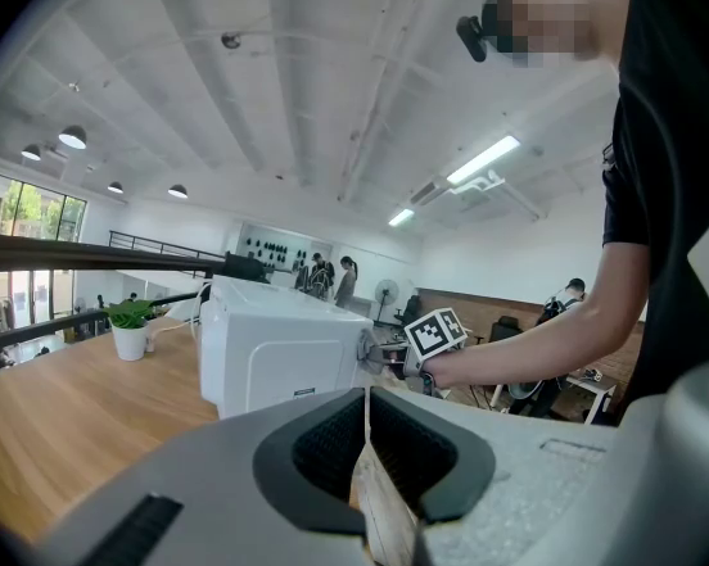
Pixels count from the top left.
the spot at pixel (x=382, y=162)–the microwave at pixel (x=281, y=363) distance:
398 centimeters.
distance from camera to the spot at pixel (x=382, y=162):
337 centimeters.
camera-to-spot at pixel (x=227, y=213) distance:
475 centimeters.
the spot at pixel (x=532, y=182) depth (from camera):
206 centimeters.
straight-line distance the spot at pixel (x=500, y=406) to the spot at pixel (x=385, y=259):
446 centimeters.
